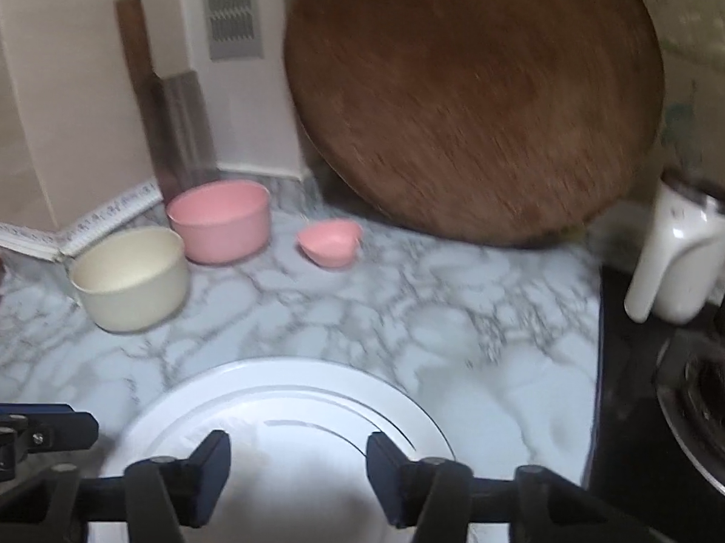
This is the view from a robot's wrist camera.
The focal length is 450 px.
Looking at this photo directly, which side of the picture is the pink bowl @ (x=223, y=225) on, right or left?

left

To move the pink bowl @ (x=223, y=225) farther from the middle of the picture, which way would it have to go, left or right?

left

